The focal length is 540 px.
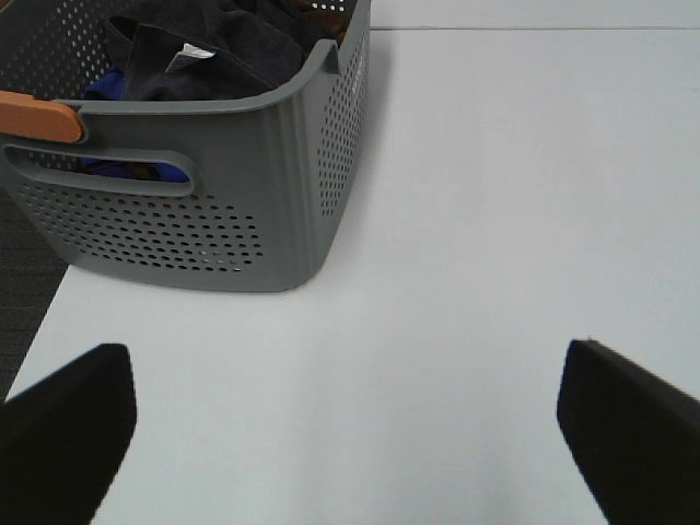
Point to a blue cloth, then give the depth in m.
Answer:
(111, 89), 0.506 m

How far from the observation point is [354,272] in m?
0.451

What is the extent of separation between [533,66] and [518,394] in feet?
1.351

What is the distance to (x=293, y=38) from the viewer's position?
0.576 meters

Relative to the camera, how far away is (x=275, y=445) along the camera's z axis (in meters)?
0.362

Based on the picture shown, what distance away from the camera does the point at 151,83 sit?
18.16 inches

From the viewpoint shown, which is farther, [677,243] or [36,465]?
[677,243]

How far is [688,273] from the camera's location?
0.435 m

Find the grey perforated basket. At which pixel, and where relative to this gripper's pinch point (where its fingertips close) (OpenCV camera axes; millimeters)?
(275, 164), offset (-44, -77, 207)

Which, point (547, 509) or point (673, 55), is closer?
point (547, 509)

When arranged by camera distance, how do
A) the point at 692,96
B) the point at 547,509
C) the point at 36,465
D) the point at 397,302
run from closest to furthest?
1. the point at 36,465
2. the point at 547,509
3. the point at 397,302
4. the point at 692,96

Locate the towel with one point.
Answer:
[224,49]

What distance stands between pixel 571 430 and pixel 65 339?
0.406 metres

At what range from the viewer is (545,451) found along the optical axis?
35.2cm

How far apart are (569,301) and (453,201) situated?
13.5cm

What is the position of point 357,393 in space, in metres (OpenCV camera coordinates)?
(0.006, 0.109, 0.383)

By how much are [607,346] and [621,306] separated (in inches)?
1.54

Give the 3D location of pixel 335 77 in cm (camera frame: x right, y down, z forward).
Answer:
(-0.9, -11.1, 37.0)

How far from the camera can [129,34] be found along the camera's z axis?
0.518 meters

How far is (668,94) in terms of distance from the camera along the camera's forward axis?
585 millimetres
